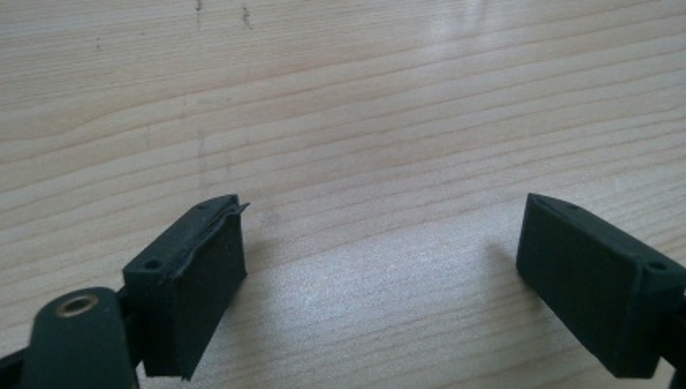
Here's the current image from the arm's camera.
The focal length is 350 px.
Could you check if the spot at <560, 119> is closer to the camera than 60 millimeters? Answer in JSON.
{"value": false}
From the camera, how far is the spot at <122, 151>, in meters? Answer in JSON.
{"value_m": 0.127}
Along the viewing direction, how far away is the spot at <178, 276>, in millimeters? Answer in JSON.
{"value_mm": 61}
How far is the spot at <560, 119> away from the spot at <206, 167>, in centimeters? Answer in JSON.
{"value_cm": 13.1}
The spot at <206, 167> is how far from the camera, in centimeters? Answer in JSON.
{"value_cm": 12.3}
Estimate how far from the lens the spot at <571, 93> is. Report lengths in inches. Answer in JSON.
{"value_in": 5.4}
